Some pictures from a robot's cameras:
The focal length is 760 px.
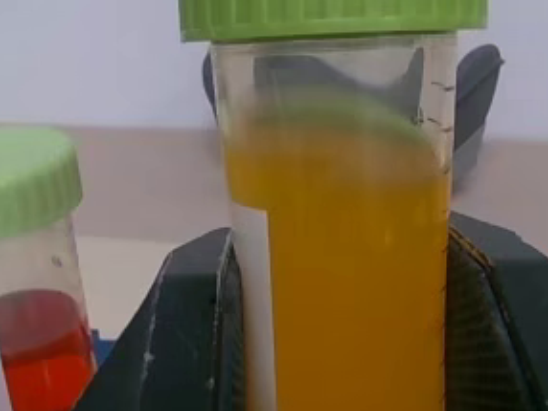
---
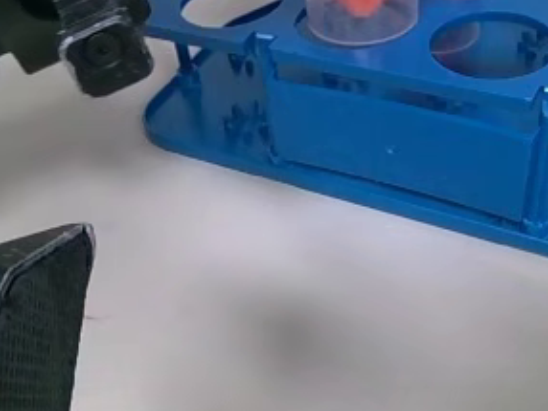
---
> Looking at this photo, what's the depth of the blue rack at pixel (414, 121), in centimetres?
18.4
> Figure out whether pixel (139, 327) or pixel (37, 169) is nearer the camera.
pixel (139, 327)
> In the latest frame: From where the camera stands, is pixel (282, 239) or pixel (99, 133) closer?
pixel (282, 239)
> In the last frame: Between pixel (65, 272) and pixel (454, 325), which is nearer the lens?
pixel (65, 272)
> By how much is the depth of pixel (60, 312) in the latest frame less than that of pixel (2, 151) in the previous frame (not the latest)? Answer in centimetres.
6.6
